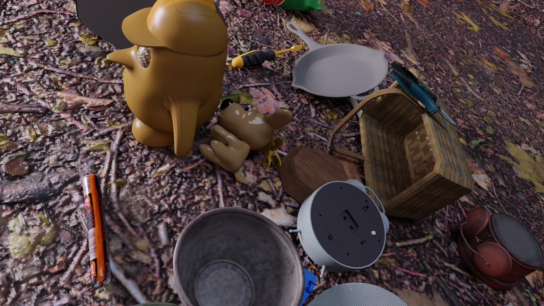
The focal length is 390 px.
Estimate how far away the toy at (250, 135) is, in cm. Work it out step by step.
Opposite edges: (199, 145), (280, 166)
Physical span parallel to the image plane ≈ 12.3 cm
Span in the image = √((280 − 199)² + (166 − 145)²) = 84 px
Distance from the camera = focal length × physical span ÷ span in the image = 390 × 12.3 ÷ 84 = 57.1 cm
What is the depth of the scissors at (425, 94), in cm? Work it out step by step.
Opposite edges: (389, 62), (455, 125)
Physical span parallel to the image plane ≈ 14.3 cm
Span in the image = √((455 − 389)² + (125 − 62)²) = 91 px
Distance from the camera = focal length × physical span ÷ span in the image = 390 × 14.3 ÷ 91 = 61.3 cm
